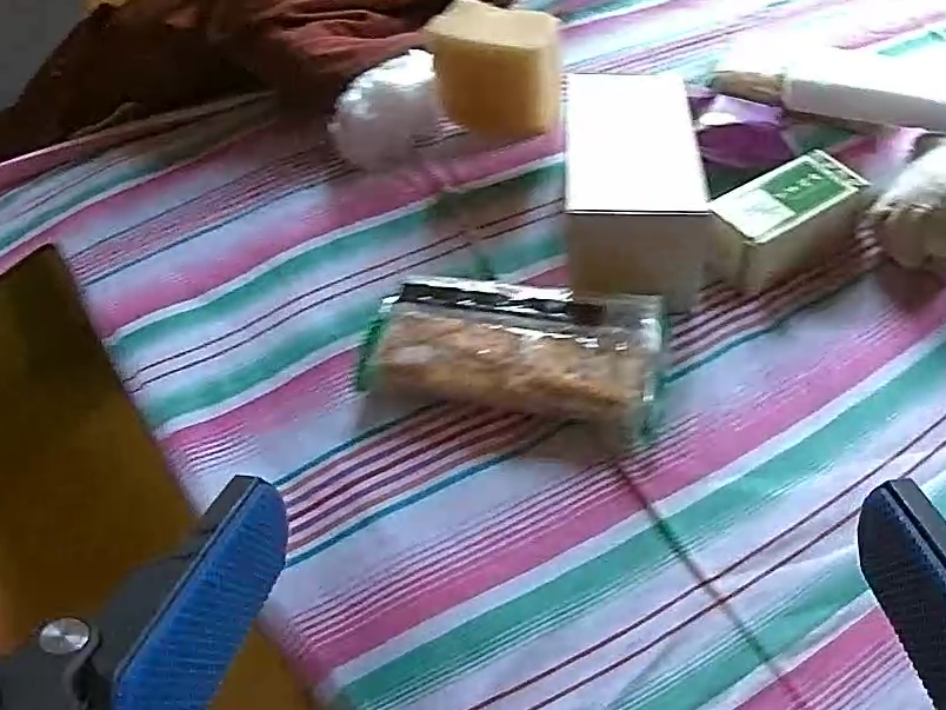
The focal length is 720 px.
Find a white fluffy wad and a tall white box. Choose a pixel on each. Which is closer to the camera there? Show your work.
White fluffy wad: at (386, 108), depth ≈ 33.3 cm
Tall white box: at (634, 181), depth ≈ 25.9 cm
Compare the depths: 25.9 < 33.3
Closer to the camera: tall white box
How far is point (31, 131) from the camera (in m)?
0.50
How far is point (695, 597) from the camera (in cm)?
20.0
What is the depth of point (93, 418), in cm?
25.2
